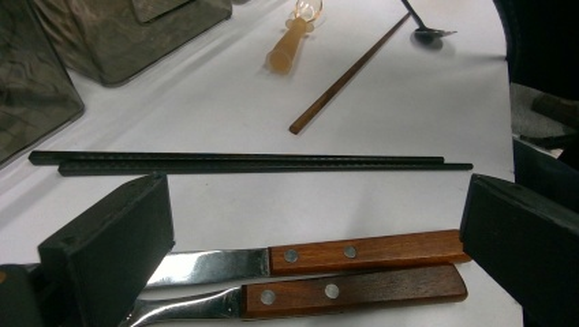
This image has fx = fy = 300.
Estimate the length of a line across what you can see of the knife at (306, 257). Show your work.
Physical size ≈ 1.2 cm
Opposite edges: (306, 244), (308, 273)
Size in pixels = √((308 − 306)² + (273 − 244)²) = 29 px
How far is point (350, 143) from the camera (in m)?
0.195
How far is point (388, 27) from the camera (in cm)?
31.4
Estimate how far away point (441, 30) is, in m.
0.321
